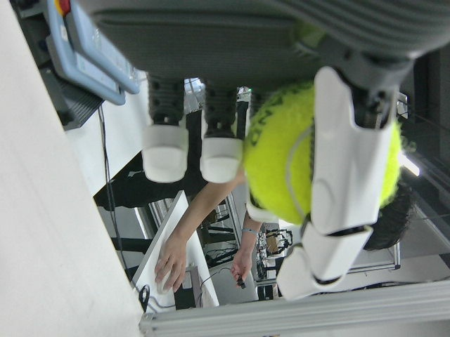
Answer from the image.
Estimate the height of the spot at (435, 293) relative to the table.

0.553m.

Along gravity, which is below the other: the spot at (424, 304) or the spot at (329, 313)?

The spot at (329, 313).

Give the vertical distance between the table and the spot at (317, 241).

0.342m.

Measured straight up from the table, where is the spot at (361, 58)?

0.357m.

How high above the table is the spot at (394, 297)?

0.489m.

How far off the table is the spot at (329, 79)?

0.351m.

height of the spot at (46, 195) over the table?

0.000m.

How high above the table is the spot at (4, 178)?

0.000m.

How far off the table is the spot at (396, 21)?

0.361m.

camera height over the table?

0.336m.

